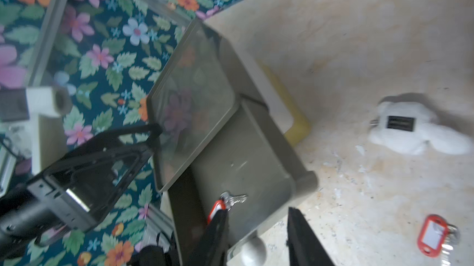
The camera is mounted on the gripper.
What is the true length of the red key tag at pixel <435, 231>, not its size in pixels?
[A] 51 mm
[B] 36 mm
[A] 51 mm
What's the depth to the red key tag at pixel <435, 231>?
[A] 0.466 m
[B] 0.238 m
[B] 0.238 m
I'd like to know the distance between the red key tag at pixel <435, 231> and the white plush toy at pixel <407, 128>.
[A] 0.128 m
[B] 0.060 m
[A] 0.128 m
